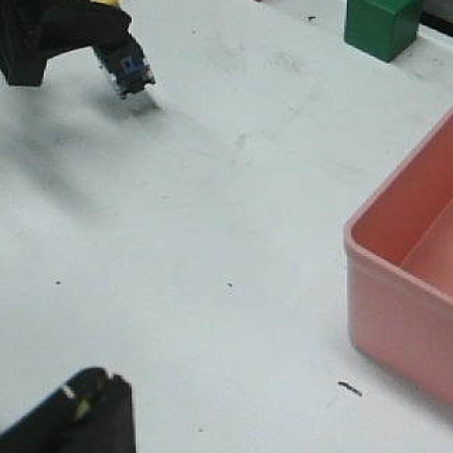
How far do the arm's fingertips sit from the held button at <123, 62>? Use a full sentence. The held button at <123, 62> sits 43.0 cm from the gripper's fingertips.
